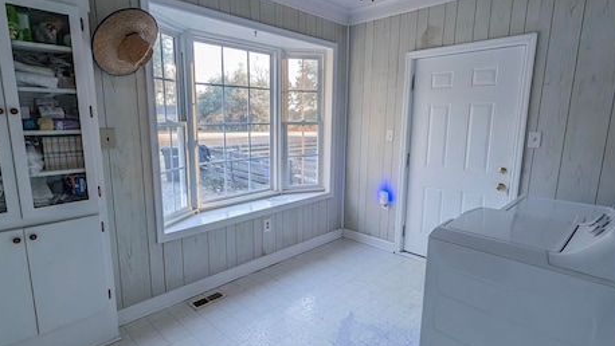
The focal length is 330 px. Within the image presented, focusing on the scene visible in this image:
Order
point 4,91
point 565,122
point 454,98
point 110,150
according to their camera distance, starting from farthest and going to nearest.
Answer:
point 454,98, point 565,122, point 110,150, point 4,91

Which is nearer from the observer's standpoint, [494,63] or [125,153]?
[125,153]

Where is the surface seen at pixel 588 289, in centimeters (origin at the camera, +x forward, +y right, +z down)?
(119, 97, 40)

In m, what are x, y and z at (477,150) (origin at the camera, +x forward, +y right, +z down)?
(2.90, 1.44, -0.19)

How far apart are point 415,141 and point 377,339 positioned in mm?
1875

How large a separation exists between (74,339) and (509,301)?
228 centimetres

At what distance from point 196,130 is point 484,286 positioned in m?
2.35

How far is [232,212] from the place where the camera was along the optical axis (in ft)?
9.58

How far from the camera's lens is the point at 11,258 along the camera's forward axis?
1592mm

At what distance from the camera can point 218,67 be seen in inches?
115

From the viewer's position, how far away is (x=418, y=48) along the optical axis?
310 centimetres

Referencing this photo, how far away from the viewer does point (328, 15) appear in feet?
10.9

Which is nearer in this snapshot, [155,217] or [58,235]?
[58,235]

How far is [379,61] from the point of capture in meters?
3.39

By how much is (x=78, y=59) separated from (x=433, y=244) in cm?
206

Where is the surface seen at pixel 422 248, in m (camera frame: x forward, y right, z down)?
(3.36, 1.13, 0.76)

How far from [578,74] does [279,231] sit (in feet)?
8.65

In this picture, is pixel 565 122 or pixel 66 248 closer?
pixel 66 248

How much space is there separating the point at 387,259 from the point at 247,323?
1.63m

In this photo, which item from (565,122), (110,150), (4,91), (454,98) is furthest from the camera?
(454,98)

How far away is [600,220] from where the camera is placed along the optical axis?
58.3 inches

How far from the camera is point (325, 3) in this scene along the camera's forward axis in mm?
3200

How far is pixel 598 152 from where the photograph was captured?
237cm
